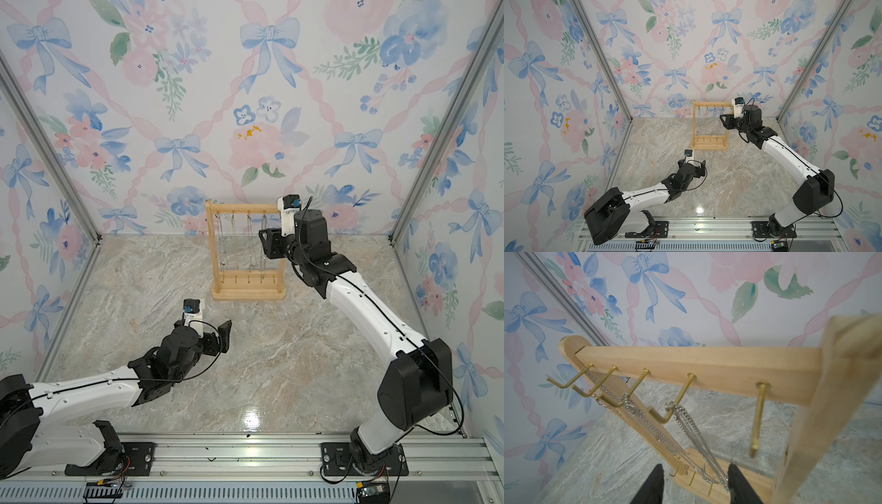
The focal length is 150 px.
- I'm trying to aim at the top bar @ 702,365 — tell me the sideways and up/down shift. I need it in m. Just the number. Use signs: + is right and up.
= [0.001, 0.061]
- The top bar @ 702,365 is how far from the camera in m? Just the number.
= 0.081
